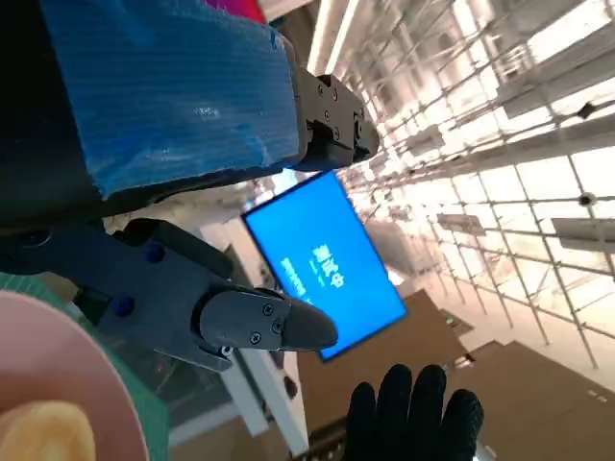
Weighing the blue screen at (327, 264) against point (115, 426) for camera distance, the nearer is point (115, 426).
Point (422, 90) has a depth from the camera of 14.7 feet.
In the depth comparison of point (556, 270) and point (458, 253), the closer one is point (556, 270).
